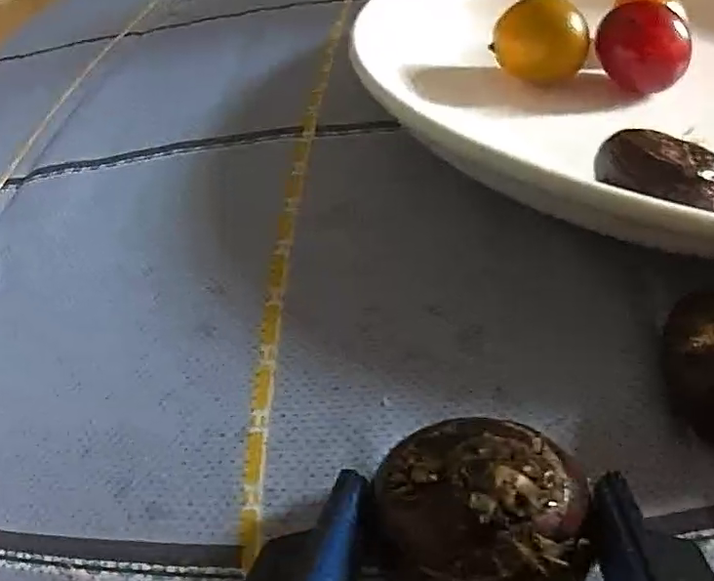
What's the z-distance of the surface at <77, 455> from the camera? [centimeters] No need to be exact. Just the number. 15
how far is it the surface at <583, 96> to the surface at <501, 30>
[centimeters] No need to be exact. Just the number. 4
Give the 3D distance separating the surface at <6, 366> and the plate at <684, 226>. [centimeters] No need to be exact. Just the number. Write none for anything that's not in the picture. 20
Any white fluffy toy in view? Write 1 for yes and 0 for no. 0
